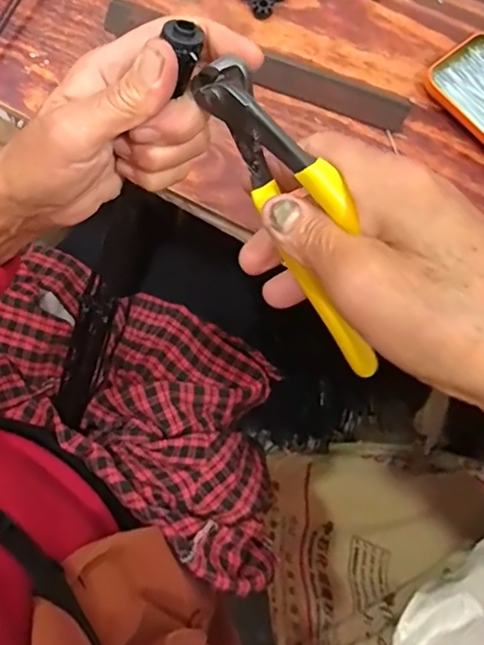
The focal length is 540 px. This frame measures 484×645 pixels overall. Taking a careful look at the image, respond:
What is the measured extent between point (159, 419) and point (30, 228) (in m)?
0.280

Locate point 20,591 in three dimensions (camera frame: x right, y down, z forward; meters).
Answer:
(-0.116, 0.132, 0.304)

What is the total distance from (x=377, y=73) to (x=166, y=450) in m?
0.378

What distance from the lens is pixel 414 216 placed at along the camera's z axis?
0.628 ft

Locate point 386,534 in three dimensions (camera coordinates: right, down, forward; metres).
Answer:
(0.206, 0.302, 0.987)

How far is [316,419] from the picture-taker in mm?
1173

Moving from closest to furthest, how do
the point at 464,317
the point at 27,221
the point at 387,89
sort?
the point at 464,317 < the point at 27,221 < the point at 387,89

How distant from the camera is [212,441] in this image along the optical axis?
1.776 feet

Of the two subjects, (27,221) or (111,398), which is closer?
(27,221)

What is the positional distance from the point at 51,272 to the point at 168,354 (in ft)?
0.538

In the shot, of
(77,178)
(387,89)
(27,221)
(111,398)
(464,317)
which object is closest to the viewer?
(464,317)

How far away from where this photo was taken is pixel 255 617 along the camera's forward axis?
115.2 centimetres

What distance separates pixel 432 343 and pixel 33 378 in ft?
1.416

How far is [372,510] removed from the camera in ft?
3.309

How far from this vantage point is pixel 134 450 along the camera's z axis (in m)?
0.528

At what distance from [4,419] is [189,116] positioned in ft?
1.245

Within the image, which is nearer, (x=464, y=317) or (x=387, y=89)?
(x=464, y=317)

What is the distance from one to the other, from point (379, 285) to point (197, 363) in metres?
0.384

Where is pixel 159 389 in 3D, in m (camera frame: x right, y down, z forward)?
(-0.080, 0.056, 0.522)

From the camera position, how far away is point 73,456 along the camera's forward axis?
509mm

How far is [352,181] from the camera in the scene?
20.8cm

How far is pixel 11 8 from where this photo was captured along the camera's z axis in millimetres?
398

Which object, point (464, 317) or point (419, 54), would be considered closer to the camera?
point (464, 317)
